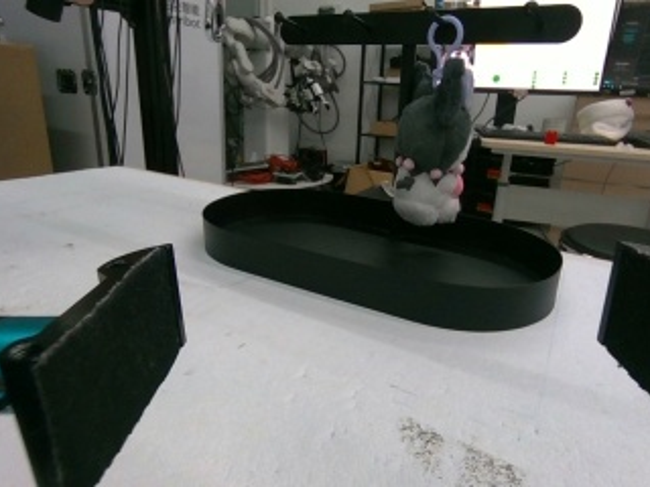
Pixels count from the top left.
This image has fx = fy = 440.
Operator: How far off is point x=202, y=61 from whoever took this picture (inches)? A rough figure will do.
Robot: The estimated depth of point x=202, y=61 from the camera is 100 in.
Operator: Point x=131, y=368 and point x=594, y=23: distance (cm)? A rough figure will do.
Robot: The real-world distance between point x=131, y=368 and point x=594, y=23 is approximately 182 cm.
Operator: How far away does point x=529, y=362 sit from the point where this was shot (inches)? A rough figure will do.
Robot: The estimated depth of point x=529, y=362 from the camera is 9 in.
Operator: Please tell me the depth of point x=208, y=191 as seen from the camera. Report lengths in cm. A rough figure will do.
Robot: Point x=208, y=191 is at a depth of 57 cm.
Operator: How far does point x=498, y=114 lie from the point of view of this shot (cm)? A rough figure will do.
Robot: From the lens, point x=498, y=114 is about 171 cm away.
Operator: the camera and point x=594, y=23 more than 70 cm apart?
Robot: Yes.
